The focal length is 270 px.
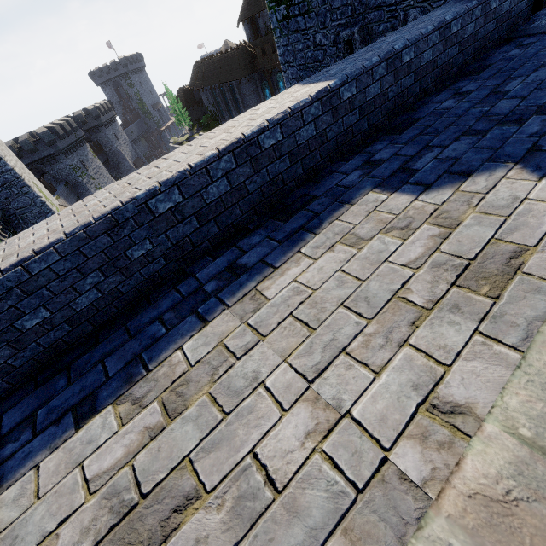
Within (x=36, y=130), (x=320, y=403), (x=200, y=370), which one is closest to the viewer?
(x=320, y=403)

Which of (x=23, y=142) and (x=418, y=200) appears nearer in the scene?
(x=418, y=200)

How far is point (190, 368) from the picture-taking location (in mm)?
2285

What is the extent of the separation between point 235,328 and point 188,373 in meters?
0.52

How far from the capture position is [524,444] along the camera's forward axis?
1.81 feet

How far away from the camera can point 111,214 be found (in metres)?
2.64

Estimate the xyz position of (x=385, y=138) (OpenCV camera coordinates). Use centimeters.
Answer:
(178, -213, 432)

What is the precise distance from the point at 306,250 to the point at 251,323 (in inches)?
39.7

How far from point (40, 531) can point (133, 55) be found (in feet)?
327

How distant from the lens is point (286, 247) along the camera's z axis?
3.05 m

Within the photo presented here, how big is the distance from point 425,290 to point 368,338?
605mm

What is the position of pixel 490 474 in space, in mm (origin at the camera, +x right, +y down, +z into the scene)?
(422, 391, 529)

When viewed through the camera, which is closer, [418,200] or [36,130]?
[418,200]

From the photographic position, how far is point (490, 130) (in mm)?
3521

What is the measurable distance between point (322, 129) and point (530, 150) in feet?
7.86

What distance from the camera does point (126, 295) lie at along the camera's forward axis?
302cm

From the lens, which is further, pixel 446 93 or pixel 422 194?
pixel 446 93

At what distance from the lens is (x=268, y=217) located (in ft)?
12.0

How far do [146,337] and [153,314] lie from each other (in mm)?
291

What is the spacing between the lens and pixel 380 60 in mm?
4051

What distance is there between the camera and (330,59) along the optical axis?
395 inches

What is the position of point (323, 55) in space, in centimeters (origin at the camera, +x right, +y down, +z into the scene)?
(189, -807, 1015)

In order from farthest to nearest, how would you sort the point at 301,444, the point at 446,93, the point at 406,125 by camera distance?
the point at 446,93 → the point at 406,125 → the point at 301,444
